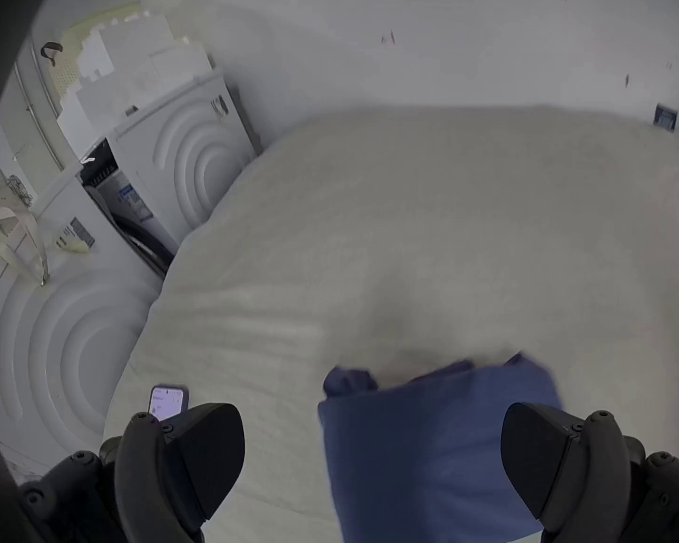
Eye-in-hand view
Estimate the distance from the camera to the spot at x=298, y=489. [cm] 21.8cm.
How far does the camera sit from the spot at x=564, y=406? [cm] 18.7cm.
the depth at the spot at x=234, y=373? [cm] 32.5cm.
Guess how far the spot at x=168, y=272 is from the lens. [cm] 51.3cm.
